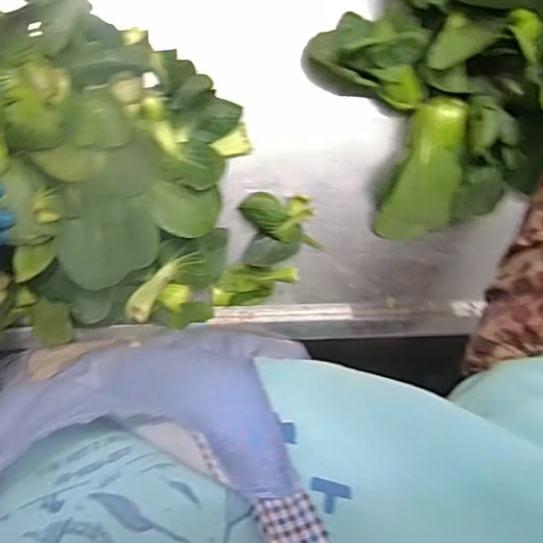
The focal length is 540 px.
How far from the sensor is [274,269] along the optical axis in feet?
1.72

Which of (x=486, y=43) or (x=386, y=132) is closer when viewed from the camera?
(x=486, y=43)

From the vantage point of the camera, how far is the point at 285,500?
9.69 inches

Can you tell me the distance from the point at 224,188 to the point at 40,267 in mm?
185

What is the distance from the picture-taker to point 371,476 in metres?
0.27

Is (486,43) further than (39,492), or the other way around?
(486,43)

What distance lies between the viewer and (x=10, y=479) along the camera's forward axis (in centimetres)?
25.7

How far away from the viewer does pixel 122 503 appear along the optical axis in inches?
9.78

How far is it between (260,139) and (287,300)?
0.16 metres

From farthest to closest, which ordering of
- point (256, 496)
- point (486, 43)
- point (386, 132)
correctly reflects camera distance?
point (386, 132)
point (486, 43)
point (256, 496)

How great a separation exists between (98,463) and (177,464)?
0.136ft

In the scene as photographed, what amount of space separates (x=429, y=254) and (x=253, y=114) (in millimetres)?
224

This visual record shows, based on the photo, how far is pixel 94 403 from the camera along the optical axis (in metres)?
0.27

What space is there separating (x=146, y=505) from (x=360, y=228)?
1.194ft

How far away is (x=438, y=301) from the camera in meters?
0.60

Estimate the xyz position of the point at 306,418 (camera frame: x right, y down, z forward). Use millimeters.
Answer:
(14, 74, 293)

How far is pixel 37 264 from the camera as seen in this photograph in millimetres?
405

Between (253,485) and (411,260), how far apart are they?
36.3 cm

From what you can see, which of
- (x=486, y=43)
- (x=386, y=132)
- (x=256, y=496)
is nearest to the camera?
(x=256, y=496)

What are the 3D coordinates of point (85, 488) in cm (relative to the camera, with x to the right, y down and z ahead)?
(-9.0, 10.2, 25.4)

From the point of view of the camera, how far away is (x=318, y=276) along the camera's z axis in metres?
0.54

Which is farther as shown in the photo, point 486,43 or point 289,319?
point 289,319

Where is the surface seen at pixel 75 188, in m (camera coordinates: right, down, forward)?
(-0.161, -0.068, 0.408)
